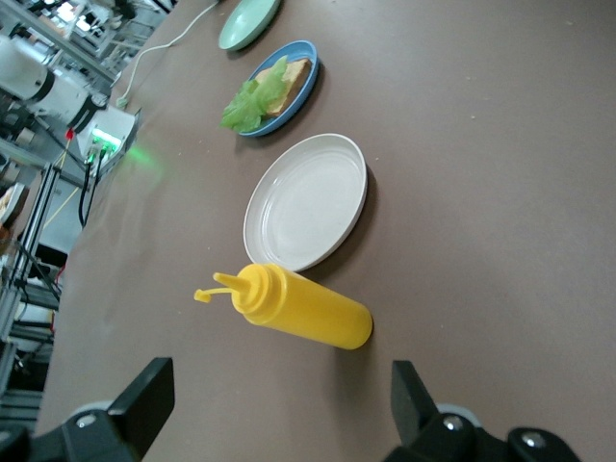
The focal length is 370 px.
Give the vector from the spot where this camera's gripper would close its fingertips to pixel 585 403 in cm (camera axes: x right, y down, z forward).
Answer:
(19.1, 5.2, 7.8)

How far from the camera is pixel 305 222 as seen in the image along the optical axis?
0.477 metres

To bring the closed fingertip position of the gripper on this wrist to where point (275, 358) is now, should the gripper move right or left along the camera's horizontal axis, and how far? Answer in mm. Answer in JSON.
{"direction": "left", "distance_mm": 29}

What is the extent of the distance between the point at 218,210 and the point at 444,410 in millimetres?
471

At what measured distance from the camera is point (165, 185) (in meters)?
0.827

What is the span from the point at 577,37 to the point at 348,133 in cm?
25.9

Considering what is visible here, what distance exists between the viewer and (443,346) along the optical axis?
0.313 metres

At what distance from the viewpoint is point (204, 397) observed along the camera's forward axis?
1.543 feet

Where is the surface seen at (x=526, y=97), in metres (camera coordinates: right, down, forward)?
(0.211, -0.132, 0.361)

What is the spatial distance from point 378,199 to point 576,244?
195mm

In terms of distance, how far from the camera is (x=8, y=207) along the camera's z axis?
1.922 m

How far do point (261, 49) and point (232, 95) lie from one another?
122 millimetres

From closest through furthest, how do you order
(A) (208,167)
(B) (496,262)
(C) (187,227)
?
(B) (496,262)
(C) (187,227)
(A) (208,167)

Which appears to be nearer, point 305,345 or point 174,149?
point 305,345

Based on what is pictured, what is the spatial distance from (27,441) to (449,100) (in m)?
0.446

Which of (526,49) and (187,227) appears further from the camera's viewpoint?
(187,227)

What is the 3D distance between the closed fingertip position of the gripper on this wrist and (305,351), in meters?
0.247

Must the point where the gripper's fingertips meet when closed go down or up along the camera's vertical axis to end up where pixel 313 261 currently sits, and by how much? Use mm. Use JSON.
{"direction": "up", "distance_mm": 28}

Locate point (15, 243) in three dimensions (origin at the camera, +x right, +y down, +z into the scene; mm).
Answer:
(-1294, 50, 1620)

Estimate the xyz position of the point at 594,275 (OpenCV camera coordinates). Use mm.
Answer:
(206, 31, 268)

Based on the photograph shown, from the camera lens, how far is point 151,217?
0.802 metres

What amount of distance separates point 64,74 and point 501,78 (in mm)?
1235

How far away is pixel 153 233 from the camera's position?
2.495 ft

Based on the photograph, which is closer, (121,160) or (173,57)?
(121,160)

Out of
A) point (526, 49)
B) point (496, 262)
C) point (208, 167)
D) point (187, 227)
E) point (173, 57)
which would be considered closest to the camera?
point (496, 262)

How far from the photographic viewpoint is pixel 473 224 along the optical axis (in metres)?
0.342

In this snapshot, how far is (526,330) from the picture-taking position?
0.280 m
